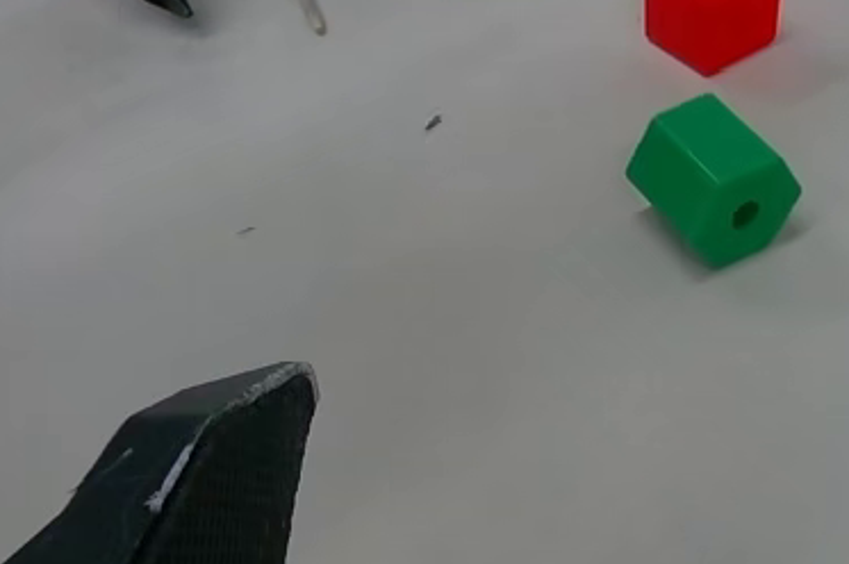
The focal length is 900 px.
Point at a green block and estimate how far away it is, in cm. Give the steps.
Location: (713, 178)
Opposite edges: (656, 116), (770, 241)
Size in the image = sqrt((770 - 656)^2 + (241 - 116)^2) = 169 px
Physical size ≈ 4.0 cm
Distance = focal length * physical size / size in the image = 900 * 4.0 / 169 = 21.3 cm
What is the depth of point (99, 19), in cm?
32.7
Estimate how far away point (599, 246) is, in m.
0.22
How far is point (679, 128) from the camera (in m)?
0.20
